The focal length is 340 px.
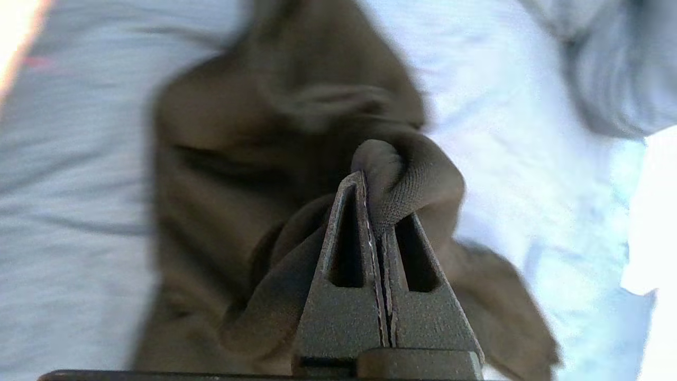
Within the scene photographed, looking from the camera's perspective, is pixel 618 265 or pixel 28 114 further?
pixel 618 265

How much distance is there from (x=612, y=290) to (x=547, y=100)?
598 mm

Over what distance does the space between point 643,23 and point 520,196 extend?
0.411 m

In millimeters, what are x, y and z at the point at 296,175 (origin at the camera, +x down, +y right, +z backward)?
(-18, -43, -340)

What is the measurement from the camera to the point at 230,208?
0.317 m

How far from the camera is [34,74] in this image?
28.1 cm

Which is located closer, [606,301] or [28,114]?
[28,114]

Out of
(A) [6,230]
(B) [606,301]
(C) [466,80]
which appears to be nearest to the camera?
(A) [6,230]

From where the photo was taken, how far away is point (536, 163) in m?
0.698

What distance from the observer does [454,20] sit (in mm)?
552

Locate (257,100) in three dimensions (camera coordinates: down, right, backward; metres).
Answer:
(-0.085, -0.076, -0.316)

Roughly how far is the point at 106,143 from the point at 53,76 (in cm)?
6.6

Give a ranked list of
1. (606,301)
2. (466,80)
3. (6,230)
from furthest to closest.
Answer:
(606,301) > (466,80) > (6,230)

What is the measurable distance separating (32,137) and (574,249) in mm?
979

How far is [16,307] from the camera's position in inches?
10.66

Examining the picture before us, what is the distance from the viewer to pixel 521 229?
0.683 m

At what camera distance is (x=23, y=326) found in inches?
10.68

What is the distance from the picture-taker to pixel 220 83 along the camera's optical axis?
320mm

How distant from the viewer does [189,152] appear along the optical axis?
0.321m

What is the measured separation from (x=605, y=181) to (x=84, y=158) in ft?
3.537

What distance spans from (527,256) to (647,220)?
63.0 cm

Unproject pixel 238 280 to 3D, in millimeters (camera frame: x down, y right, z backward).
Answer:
(82, -96, -323)
